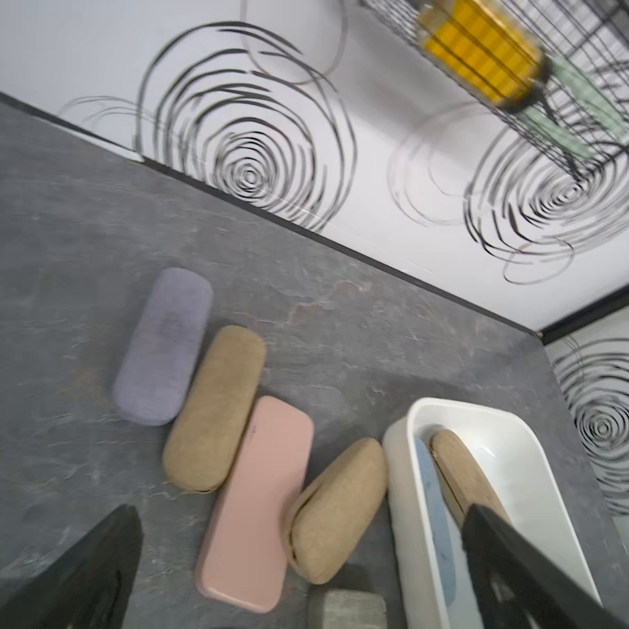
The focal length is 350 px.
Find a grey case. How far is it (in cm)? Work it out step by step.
Location: (158, 363)
Edges: (138, 422), (191, 271)
Size in the image = √((191 − 138)² + (422 − 271)²) = 160 px
Actual size ≈ 15.3 cm
Depth = focal length × actual size ÷ size in the image = 350 × 15.3 ÷ 160 = 33.5 cm
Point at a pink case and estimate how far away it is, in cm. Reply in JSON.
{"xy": [242, 560], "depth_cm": 28.2}
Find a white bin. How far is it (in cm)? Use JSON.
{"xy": [504, 446], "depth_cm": 49.6}
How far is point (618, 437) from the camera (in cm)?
68.5
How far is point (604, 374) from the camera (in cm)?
73.1
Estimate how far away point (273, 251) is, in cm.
51.0
